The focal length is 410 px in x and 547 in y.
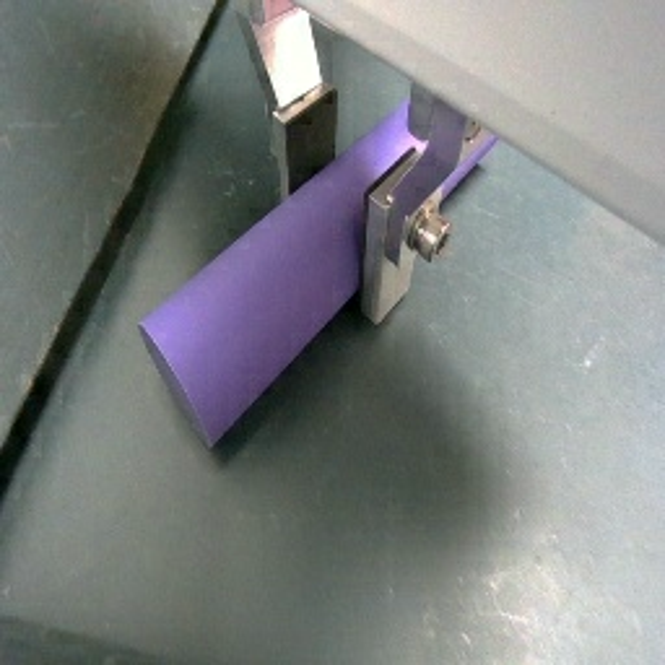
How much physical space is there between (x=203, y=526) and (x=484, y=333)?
0.340 ft

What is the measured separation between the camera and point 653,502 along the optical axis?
0.393ft

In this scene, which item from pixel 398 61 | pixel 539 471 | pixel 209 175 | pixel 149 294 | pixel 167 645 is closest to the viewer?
pixel 398 61

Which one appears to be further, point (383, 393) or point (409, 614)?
point (383, 393)

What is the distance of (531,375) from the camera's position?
0.137 meters

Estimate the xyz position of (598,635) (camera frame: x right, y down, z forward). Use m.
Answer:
(0.071, 0.059, 0.104)

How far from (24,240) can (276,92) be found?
0.087 meters

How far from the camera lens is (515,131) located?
0.207 feet

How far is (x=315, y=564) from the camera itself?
108 millimetres

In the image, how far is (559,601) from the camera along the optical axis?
0.107 m

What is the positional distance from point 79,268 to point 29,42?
0.062m

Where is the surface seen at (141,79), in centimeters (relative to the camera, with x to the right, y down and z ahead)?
(-7.6, -7.9, 16.7)

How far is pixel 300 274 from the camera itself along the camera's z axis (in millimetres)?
131

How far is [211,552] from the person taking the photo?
0.356ft

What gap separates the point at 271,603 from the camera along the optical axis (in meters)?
0.104

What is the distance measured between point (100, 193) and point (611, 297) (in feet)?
0.629

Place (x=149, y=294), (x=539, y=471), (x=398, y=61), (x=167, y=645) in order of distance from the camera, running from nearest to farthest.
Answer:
(x=398, y=61)
(x=167, y=645)
(x=539, y=471)
(x=149, y=294)

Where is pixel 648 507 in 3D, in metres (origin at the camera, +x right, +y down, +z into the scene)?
(0.096, 0.039, 0.119)

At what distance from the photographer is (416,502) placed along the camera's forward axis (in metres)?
0.117

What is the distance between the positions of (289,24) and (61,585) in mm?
142

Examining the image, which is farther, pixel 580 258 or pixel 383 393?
pixel 580 258

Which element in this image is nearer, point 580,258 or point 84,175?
point 84,175

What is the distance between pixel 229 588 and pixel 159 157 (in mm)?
137
